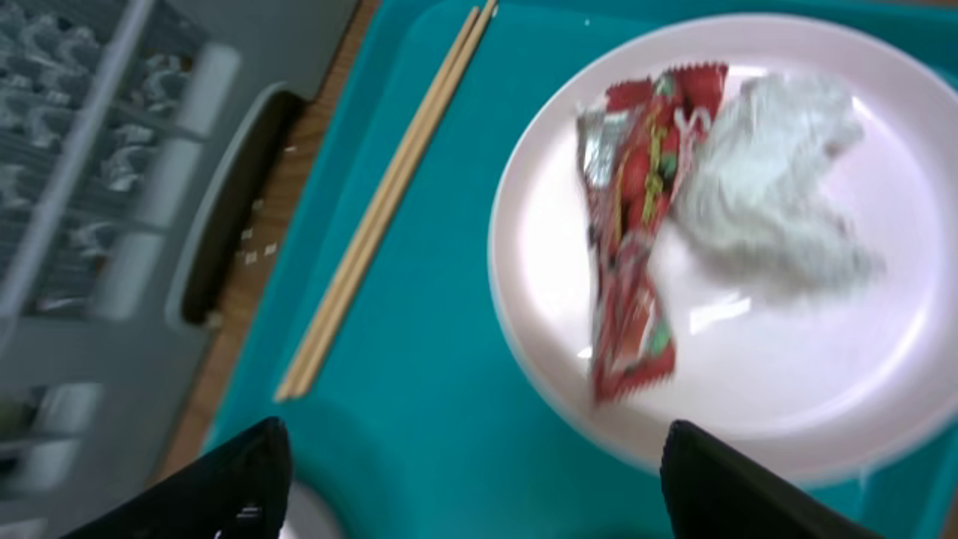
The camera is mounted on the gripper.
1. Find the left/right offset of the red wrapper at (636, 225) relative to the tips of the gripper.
Right: 6.3cm
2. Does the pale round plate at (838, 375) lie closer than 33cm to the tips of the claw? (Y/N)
Y
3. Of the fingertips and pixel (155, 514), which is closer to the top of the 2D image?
The fingertips
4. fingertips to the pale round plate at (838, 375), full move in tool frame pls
Right: 13.5cm; down: 3.9cm; forward: 7.5cm
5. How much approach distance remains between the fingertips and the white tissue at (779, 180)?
Approximately 12.0cm
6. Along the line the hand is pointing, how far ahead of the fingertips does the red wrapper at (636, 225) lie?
Approximately 10.9cm
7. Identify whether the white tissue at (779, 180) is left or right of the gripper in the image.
Right
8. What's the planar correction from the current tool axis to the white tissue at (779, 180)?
Right: 12.2cm; up: 2.3cm
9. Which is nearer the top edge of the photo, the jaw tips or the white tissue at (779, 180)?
The white tissue at (779, 180)
